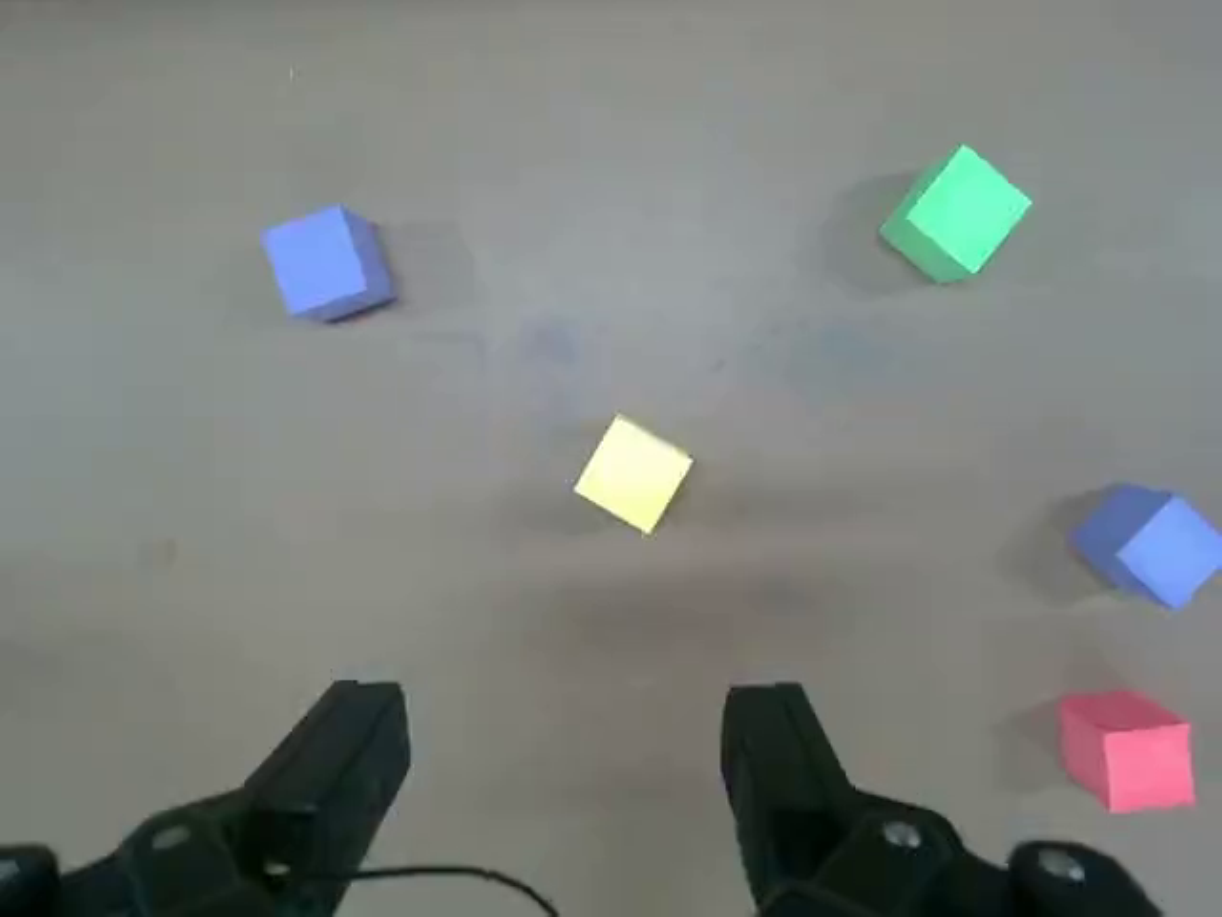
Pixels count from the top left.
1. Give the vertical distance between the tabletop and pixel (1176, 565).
6.3 centimeters
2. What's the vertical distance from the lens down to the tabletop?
57.4 centimeters
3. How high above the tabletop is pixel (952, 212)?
6.6 centimeters
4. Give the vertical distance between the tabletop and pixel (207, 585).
0.0 centimeters
